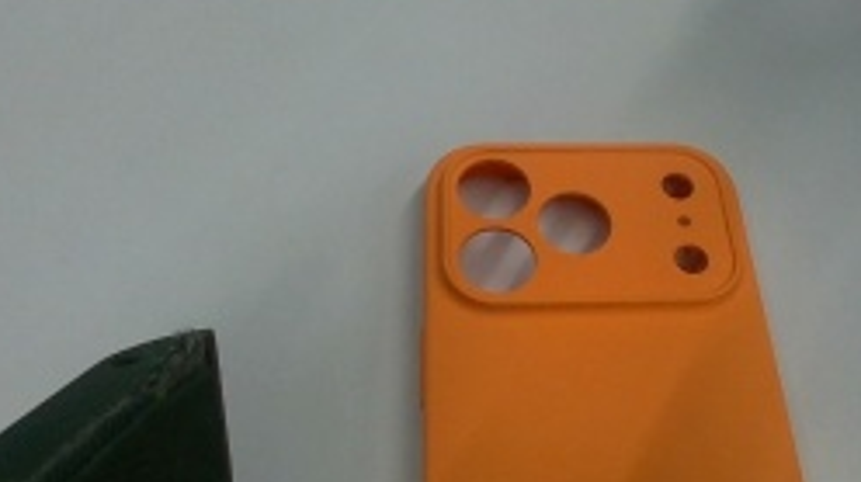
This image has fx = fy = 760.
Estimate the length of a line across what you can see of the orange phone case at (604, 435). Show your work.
Physical size ≈ 7.3 cm
Endpoints: (428, 435), (789, 435)
Size in pixels = 789 − 428 = 361 px
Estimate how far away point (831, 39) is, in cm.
22.2
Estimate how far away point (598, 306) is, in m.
0.163
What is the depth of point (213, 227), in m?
0.180
